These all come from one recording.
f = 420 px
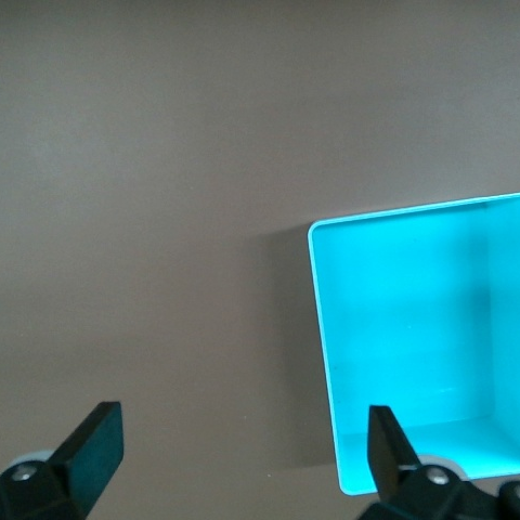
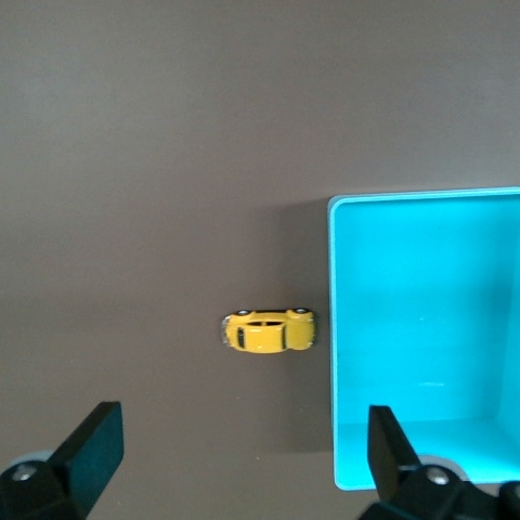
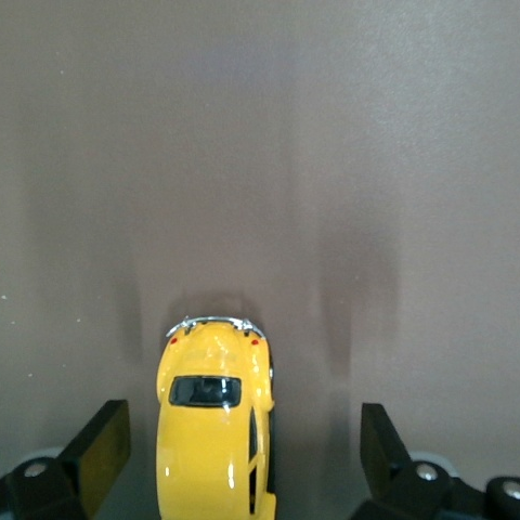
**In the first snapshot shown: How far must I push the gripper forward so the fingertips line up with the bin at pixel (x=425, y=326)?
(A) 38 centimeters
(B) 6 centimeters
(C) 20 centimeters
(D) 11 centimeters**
A

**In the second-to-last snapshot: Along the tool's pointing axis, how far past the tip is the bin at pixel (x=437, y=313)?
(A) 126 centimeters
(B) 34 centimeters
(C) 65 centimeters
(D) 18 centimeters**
B

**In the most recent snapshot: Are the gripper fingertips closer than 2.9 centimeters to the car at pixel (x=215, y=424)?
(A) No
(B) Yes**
B

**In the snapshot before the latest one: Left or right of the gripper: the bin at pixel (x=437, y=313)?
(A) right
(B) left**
A

